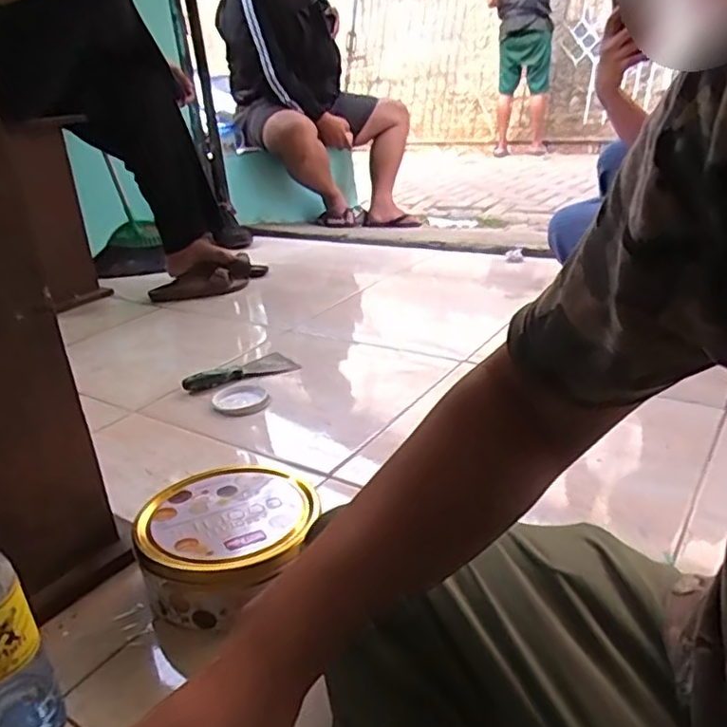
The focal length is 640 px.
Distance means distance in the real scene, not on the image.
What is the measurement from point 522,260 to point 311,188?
1.401 meters

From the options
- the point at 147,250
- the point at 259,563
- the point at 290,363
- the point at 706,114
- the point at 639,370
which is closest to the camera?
the point at 706,114

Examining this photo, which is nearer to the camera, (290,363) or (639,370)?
(639,370)

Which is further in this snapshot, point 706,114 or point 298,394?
point 298,394

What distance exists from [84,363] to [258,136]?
1.739 m

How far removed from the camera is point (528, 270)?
5.373ft

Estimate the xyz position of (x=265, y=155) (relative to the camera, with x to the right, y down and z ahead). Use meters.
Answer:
(-0.409, -0.849, 2.652)

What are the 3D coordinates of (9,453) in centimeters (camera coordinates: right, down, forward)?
(-35.2, 9.0, 61.8)

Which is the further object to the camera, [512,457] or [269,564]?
[269,564]

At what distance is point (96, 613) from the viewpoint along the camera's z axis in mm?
611

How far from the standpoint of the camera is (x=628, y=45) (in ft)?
3.883

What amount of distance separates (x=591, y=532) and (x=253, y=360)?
2.673 feet

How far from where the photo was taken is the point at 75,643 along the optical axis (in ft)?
1.888

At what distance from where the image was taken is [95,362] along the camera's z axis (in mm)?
1227

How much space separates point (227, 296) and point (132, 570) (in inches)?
39.24

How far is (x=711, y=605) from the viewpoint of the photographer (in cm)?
32.7

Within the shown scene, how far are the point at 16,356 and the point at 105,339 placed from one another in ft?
2.716

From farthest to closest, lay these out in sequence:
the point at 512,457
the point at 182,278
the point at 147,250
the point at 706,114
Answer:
1. the point at 147,250
2. the point at 182,278
3. the point at 512,457
4. the point at 706,114

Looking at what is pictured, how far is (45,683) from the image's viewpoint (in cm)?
51.5

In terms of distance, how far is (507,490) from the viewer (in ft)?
1.130

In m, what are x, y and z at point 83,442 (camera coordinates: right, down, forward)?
(-0.297, 0.085, 0.664)

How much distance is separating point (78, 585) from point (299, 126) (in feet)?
7.771

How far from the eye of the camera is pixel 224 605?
571 millimetres
